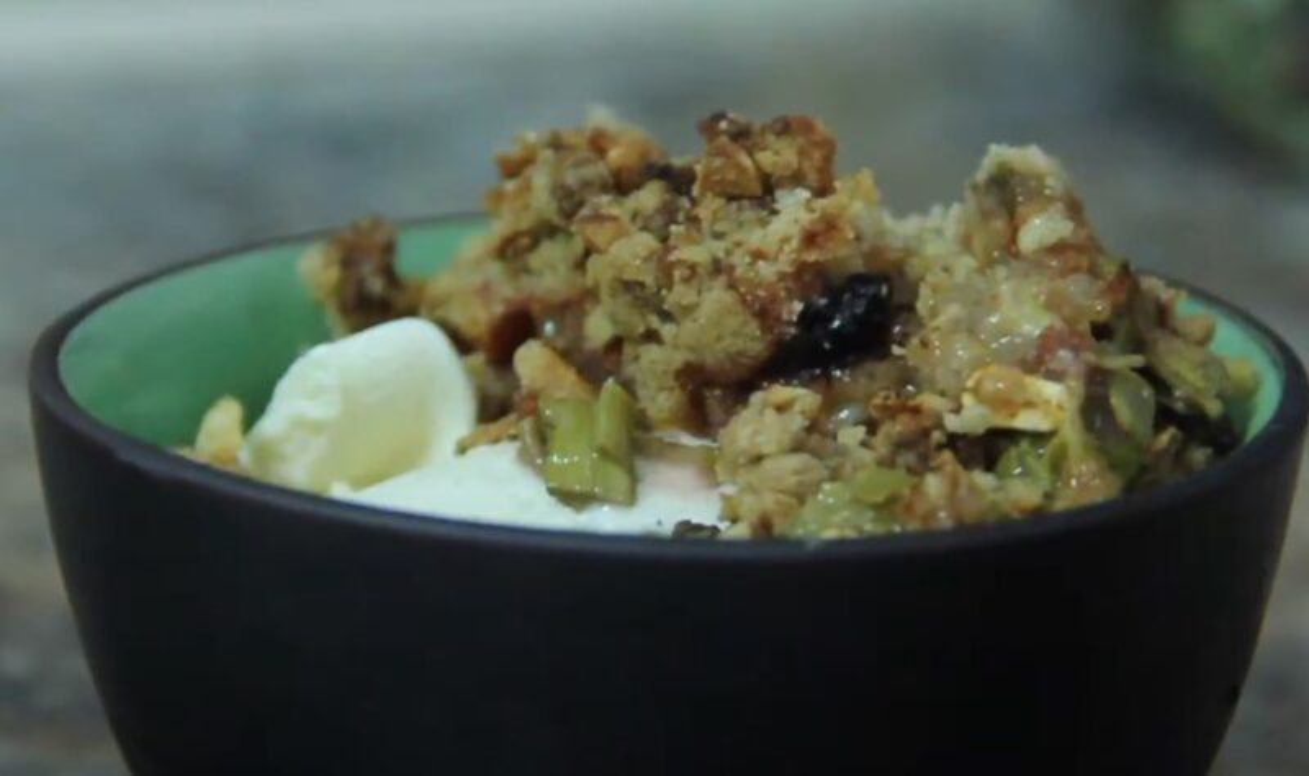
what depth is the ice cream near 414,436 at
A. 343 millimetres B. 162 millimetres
A. 343 millimetres
